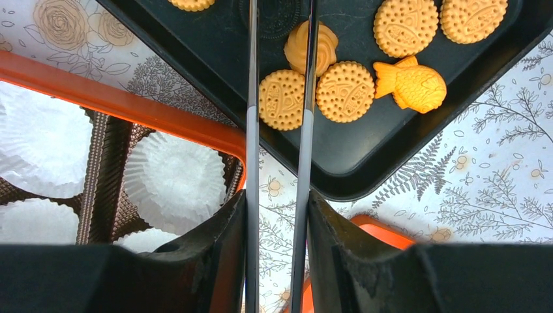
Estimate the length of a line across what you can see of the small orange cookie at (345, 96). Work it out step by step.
Physical span ≈ 4.8 cm
Opposite edges: (345, 61), (345, 122)
Apparent span = 122 − 61 = 61 px
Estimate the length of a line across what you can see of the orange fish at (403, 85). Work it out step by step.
Physical span ≈ 5.2 cm
Opposite edges: (376, 87), (444, 83)
Apparent span = √((444 − 376)² + (87 − 83)²) = 68 px
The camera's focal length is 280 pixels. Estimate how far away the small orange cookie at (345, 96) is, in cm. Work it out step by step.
Distance from the camera = focal length × physical span / apparent span = 280 × 4.8 / 61 = 22.0 cm
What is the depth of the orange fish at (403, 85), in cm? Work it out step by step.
Distance from the camera = focal length × physical span / apparent span = 280 × 5.2 / 68 = 21.4 cm
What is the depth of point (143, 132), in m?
0.23
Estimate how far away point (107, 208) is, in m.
0.24
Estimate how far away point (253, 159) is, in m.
0.13
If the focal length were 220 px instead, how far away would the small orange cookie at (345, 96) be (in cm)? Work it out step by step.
Distance from the camera = focal length × physical span / apparent span = 220 × 4.8 / 61 = 17.3 cm
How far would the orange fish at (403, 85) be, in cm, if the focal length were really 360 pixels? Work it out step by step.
Distance from the camera = focal length × physical span / apparent span = 360 × 5.2 / 68 = 27.5 cm
